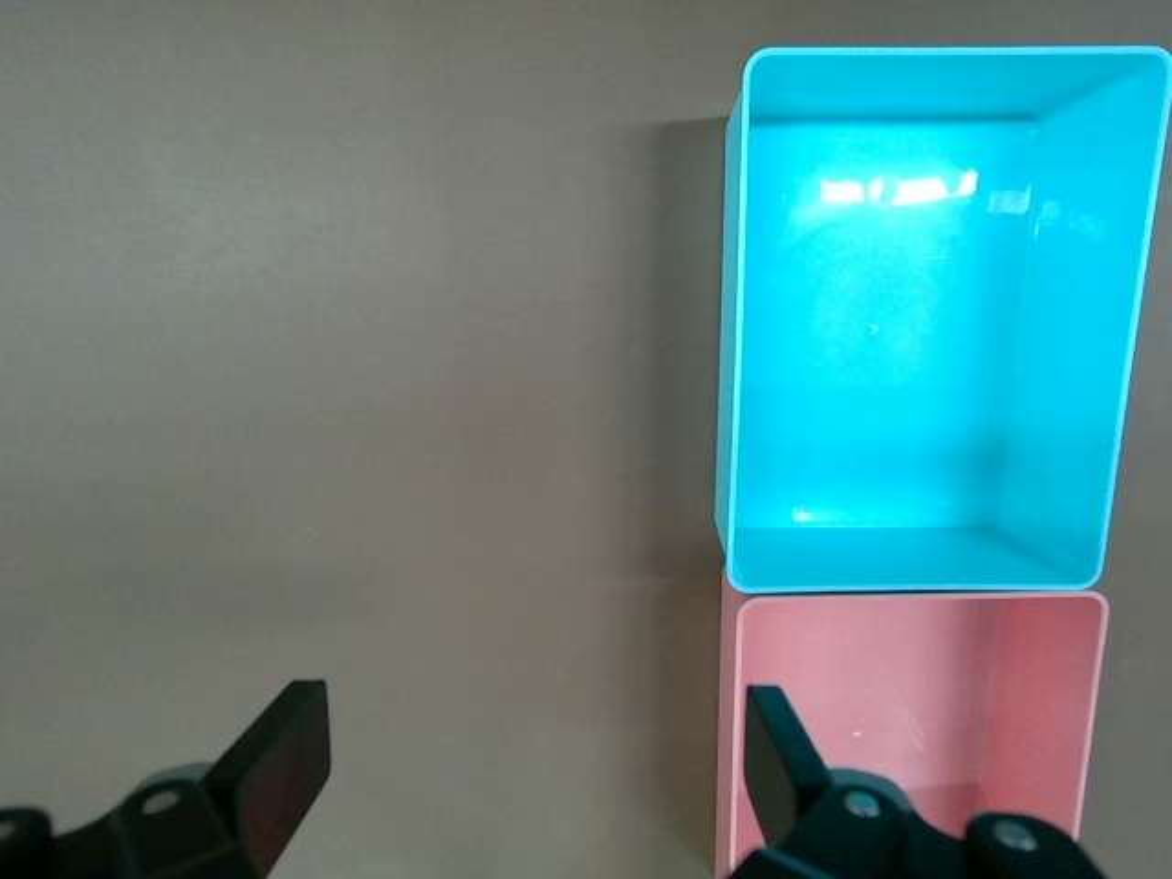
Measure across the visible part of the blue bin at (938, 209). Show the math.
Physical size ≈ 31.8 cm
Opposite edges: (933, 588), (950, 50)
Size in the image = √((950 − 933)² + (588 − 50)²) = 538 px
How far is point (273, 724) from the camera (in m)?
0.129
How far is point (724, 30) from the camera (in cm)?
47.6
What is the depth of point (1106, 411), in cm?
43.1
